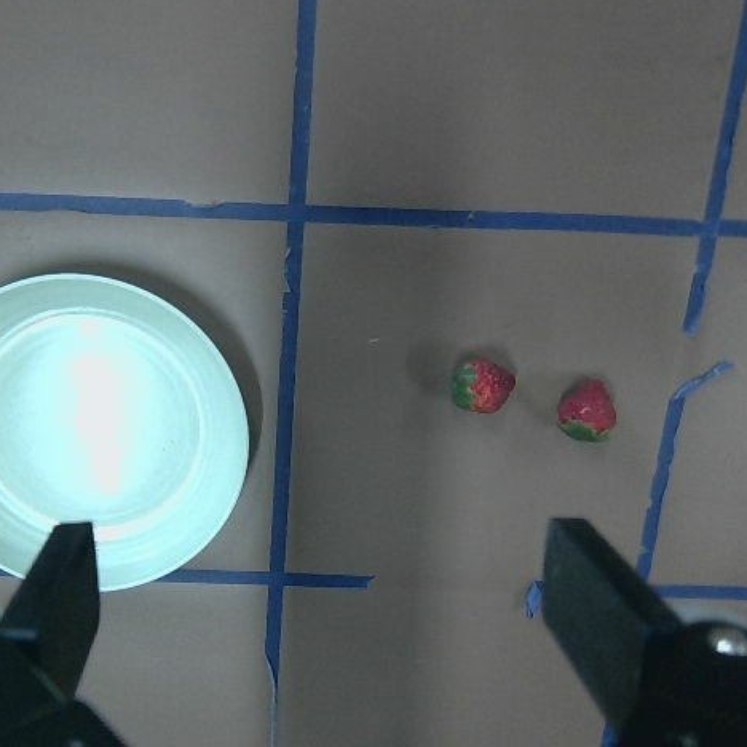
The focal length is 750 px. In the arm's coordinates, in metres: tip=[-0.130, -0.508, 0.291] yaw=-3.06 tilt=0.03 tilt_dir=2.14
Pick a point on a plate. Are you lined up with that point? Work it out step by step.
Plate: at (80, 430)
Going straight down, the gripper lands at: (287, 311)
Offset right in the picture ≈ -0.127 m
Offset up in the picture ≈ -0.070 m
Picture right, in the arm's axes = (cos(yaw), sin(yaw)) = (cos(-3.06), sin(-3.06)) = (-0.997, -0.082)
Picture up, in the arm's axes = (-sin(yaw), cos(yaw)) = (0.082, -0.997)
Move = offset right · picture right + offset up · picture up = -0.127 · (-0.997, -0.082) + (-0.070) · (0.082, -0.997) = (0.121, 0.080) m
Target = tip + move = (-0.130, -0.508) + (0.121, 0.080) = (-0.009, -0.428) m
Distance to move = √(0.121² + 0.080²) = 0.145 m
Lined up (within 0.02 m)? 0.145 ≥ 0.02, so no
